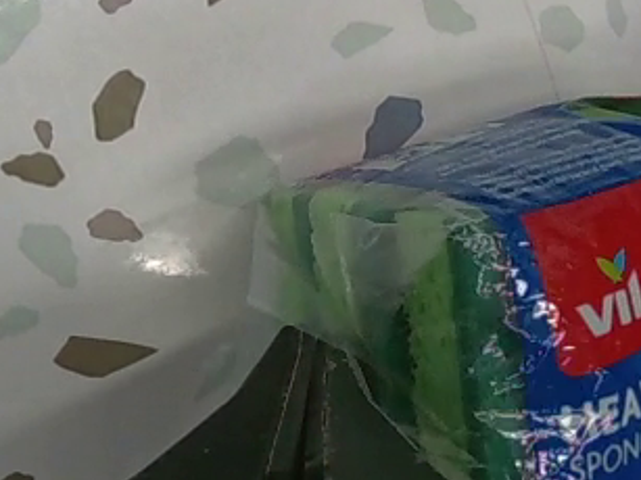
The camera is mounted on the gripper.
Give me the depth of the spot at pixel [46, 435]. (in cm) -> Roughly 15.4 cm.
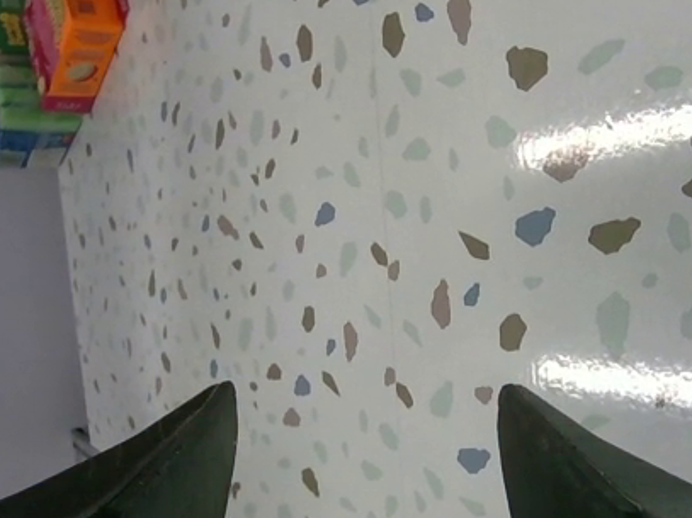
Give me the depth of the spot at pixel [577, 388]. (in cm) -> Roughly 23.0 cm.
